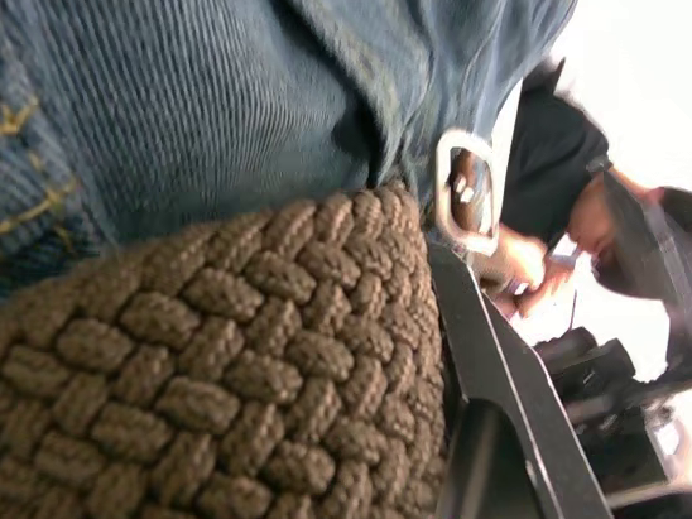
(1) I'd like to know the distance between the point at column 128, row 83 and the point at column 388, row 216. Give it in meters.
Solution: around 0.040 metres
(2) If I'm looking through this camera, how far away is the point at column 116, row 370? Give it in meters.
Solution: around 0.055 metres
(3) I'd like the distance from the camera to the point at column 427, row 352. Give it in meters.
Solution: around 0.064 metres
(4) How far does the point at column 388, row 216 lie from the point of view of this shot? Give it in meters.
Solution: around 0.068 metres
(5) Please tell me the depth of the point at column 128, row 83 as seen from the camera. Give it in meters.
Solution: around 0.067 metres
